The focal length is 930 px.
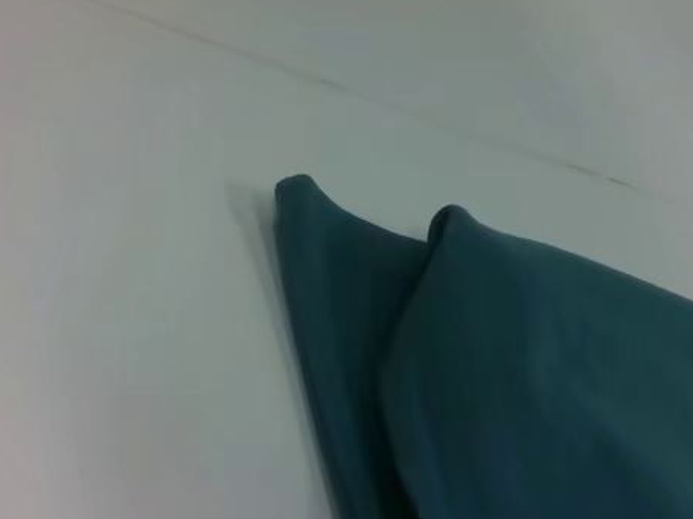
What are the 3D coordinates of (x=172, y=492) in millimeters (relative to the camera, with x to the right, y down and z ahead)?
(-40, 53, 208)

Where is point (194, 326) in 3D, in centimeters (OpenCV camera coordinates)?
(-4.1, 1.8, 25.0)

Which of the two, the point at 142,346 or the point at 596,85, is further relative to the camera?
the point at 596,85

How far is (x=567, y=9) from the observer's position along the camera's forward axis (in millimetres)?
661

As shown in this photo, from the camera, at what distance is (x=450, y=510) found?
0.789 ft

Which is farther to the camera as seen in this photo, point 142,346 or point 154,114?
point 154,114

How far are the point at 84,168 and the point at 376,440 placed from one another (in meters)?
0.12

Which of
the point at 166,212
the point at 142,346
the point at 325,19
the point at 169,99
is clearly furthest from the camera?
the point at 325,19

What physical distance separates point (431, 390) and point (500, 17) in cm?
37.0

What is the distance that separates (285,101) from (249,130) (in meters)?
0.04

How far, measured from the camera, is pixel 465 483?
0.25 m

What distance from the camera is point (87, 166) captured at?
0.27 m

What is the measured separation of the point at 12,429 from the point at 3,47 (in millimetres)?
145

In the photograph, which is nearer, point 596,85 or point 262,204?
point 262,204

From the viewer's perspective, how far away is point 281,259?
0.943ft

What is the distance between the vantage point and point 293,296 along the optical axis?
276mm

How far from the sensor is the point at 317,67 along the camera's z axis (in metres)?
0.40

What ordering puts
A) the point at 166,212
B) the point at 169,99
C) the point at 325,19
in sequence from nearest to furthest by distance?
the point at 166,212, the point at 169,99, the point at 325,19

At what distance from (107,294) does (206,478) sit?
0.06 meters

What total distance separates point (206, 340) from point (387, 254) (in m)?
0.08

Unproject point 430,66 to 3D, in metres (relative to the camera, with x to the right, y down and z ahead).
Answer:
(0.041, -0.095, 0.466)

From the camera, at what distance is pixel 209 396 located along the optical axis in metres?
0.23

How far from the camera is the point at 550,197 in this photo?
17.00 inches
